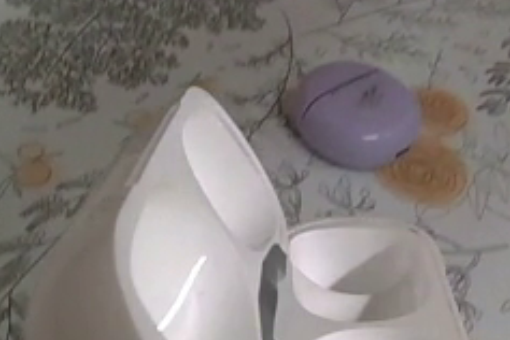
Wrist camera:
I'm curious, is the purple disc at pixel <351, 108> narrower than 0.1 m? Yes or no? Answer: yes
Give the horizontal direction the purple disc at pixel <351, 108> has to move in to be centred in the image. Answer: left
